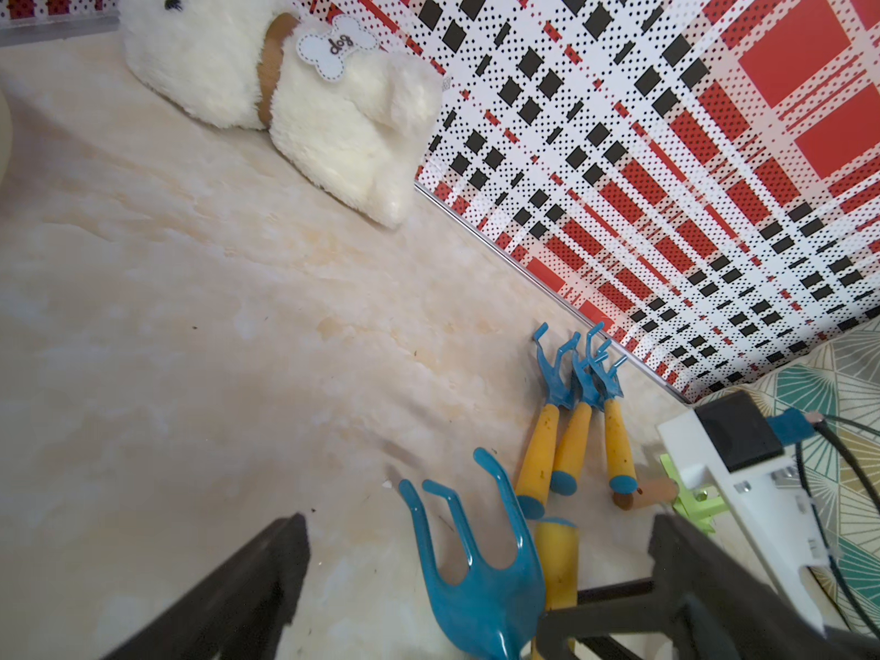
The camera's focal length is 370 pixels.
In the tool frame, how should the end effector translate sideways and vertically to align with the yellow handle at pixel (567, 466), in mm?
right: 79, down: 157
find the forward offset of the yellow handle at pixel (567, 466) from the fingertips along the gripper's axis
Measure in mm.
172
